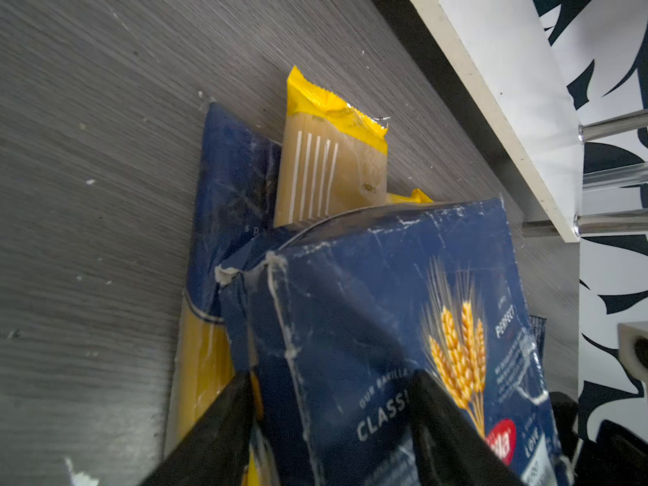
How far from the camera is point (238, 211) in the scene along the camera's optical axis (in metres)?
0.140

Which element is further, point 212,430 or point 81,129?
point 81,129

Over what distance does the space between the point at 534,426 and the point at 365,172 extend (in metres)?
0.157

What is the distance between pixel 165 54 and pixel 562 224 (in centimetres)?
47.3

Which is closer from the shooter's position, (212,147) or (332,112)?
(212,147)

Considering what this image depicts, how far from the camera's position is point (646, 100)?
1.676 ft

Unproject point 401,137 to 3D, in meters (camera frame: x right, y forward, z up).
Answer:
(0.076, 0.264, 0.098)

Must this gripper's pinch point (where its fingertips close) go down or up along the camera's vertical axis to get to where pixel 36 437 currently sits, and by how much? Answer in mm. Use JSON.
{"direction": "down", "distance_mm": 28}

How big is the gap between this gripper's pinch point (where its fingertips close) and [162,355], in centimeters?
9.9

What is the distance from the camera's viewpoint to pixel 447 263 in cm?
11.4

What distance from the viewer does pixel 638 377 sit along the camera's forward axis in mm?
176

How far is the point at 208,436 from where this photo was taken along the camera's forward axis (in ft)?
0.230

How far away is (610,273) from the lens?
2.060ft

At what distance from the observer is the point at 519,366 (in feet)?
0.456

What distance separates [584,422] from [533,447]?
69.1 centimetres

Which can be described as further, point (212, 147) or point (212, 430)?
point (212, 147)

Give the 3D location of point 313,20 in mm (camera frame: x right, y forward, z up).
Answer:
(-8, 208, 164)

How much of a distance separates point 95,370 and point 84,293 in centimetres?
3.4

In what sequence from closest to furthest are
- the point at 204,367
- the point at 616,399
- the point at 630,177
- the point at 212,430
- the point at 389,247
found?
the point at 212,430 < the point at 389,247 < the point at 204,367 < the point at 616,399 < the point at 630,177

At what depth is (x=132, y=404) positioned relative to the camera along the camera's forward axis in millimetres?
138

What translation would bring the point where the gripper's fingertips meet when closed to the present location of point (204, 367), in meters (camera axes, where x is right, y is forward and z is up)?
(-0.055, 0.030, -0.005)

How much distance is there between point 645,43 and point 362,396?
2.400ft

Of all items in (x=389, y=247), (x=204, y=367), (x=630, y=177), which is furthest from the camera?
(x=630, y=177)

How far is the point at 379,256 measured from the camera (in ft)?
0.303

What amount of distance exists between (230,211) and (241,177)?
0.018 m

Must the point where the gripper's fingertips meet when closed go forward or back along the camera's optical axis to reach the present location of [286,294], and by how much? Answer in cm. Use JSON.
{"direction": "back", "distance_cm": 2.0}

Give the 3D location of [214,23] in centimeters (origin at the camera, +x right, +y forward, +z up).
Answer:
(-6.8, 16.5, 12.7)
